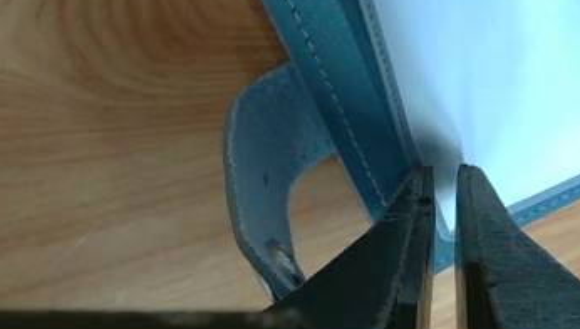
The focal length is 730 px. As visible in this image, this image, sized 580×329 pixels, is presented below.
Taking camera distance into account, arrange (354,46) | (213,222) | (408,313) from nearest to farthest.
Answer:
(408,313)
(354,46)
(213,222)

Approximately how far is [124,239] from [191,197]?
14mm

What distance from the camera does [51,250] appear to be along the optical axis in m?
0.142

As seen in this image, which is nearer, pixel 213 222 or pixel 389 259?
pixel 389 259

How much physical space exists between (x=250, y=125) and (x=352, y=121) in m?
0.018

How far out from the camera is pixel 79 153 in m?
0.133

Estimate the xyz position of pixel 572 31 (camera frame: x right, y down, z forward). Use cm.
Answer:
(5.3, -2.5, 12.8)

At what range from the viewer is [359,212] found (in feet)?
0.508

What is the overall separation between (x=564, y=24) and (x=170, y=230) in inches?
3.28

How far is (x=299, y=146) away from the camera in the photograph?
0.444 ft

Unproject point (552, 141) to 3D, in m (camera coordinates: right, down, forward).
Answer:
(0.054, -0.004, 0.144)

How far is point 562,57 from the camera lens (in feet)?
0.430

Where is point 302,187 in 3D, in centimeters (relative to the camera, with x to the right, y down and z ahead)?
(0.3, 0.4, 14.7)

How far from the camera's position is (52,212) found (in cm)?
13.8

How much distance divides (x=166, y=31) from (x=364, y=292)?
0.061m

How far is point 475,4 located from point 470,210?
3.6 cm

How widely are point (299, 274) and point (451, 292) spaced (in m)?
0.063

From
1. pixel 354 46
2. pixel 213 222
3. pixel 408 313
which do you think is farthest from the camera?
pixel 213 222

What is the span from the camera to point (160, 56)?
0.412 feet

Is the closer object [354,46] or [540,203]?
[354,46]

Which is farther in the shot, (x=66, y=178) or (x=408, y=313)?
(x=66, y=178)

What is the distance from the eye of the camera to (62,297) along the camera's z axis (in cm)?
14.8

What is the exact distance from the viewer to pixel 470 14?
0.122 metres
